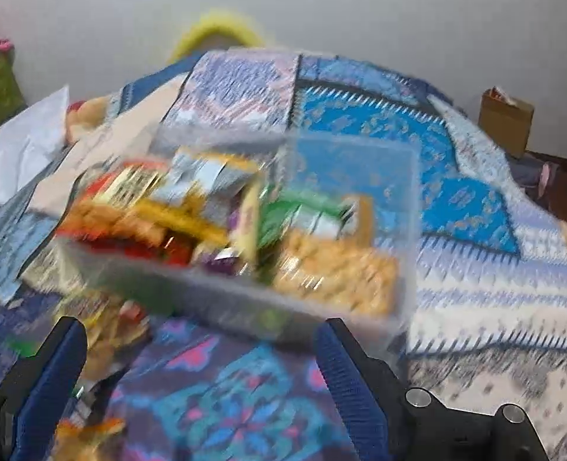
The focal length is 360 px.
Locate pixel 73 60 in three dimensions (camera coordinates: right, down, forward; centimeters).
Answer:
(-86.1, -74.6, 124.8)

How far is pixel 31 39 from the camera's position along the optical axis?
1.147 meters

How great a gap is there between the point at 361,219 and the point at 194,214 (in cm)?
12.8

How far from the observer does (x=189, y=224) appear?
0.769ft

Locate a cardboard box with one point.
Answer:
(507,118)

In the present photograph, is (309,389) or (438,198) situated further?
(438,198)

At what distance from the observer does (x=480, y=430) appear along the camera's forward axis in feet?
0.225

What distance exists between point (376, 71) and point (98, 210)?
1.836 ft

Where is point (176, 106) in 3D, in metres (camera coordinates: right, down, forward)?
(-0.141, -0.171, 0.463)

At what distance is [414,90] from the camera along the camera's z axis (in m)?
0.575

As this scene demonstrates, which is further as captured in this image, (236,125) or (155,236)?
(236,125)

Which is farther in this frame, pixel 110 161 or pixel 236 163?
pixel 110 161

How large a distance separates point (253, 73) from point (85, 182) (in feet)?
0.941

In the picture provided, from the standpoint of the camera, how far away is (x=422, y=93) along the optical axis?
579 millimetres

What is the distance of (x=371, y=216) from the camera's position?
0.940ft

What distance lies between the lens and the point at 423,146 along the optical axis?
0.441 meters

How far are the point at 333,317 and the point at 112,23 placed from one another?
1450 millimetres

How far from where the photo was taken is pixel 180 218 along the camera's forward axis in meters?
0.234
